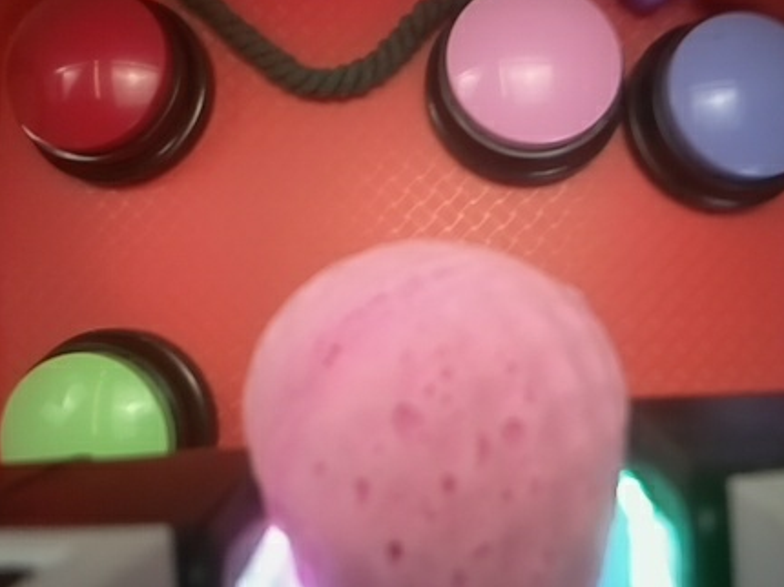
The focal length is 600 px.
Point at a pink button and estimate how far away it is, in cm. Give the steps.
Pixel: (535, 51)
Edges: (467, 113), (601, 12)
Size in the image = √((601 − 467)² + (113 − 12)²) = 168 px
True size ≈ 6.8 cm
Distance from the camera = focal length × true size ÷ size in the image = 600 × 6.8 ÷ 168 = 24.3 cm
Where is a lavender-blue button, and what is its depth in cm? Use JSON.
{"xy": [744, 82], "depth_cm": 23.5}
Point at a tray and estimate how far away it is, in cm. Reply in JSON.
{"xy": [717, 303], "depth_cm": 26.3}
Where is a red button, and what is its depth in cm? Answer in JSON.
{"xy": [92, 73], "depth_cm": 23.3}
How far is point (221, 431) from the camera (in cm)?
25.4
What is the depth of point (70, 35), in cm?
23.4
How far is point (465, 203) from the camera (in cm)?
26.4
